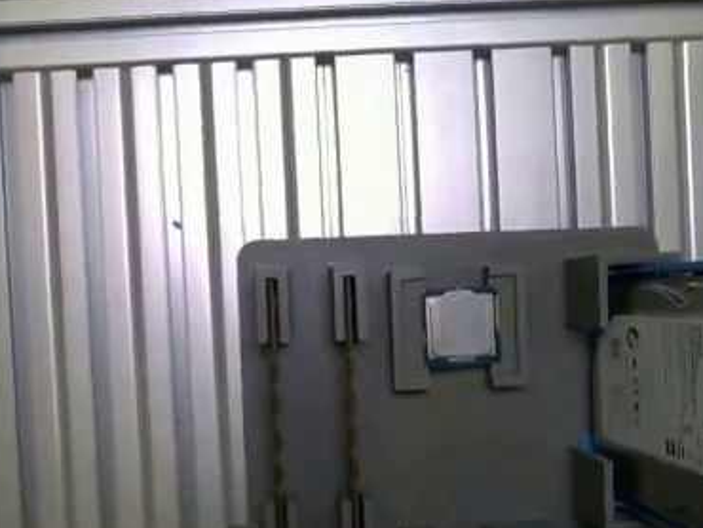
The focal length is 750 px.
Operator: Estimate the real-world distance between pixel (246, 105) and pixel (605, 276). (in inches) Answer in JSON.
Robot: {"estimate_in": 7.4}
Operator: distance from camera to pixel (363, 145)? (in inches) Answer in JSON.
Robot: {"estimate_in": 15.0}
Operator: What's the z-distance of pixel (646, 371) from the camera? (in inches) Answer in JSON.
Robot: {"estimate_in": 12.9}
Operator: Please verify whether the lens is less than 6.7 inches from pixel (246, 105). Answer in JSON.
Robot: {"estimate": false}
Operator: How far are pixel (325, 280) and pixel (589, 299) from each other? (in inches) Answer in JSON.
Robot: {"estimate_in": 4.8}
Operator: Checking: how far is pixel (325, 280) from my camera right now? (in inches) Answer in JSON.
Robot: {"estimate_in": 14.5}
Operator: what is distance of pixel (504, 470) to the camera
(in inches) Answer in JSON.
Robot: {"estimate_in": 14.7}
